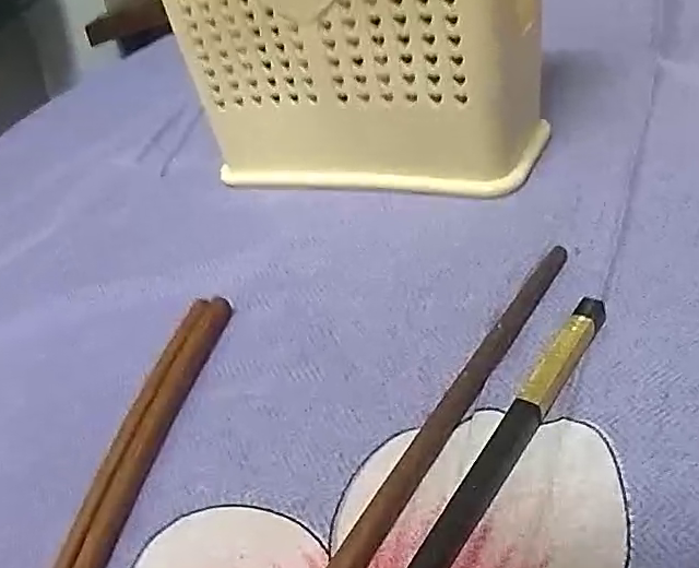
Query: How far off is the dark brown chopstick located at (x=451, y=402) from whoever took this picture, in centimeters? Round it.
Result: 16
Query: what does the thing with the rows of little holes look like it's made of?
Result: It looks like it's made of molded plastic.
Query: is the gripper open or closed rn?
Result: can't tell, gripper not in view
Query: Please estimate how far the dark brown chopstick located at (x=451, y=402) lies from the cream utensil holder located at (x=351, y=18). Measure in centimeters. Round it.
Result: 13
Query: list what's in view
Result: chopsticks, cream perforated holder, purple floral tablecloth
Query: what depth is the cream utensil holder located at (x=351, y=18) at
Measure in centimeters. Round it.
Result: 21
